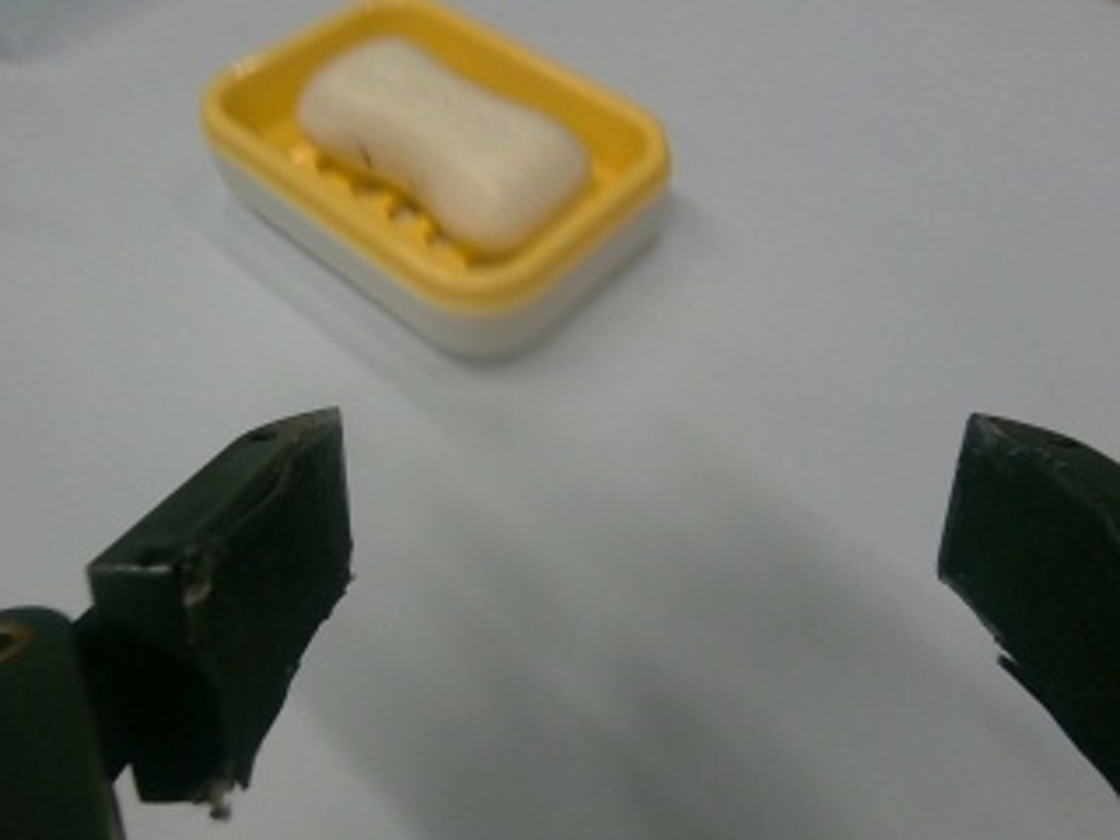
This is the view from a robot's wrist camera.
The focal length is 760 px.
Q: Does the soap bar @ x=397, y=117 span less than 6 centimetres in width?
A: Yep
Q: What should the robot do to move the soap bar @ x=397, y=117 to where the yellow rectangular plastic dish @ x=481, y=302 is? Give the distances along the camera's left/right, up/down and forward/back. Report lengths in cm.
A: right by 2.7 / down by 5.7 / back by 2.4
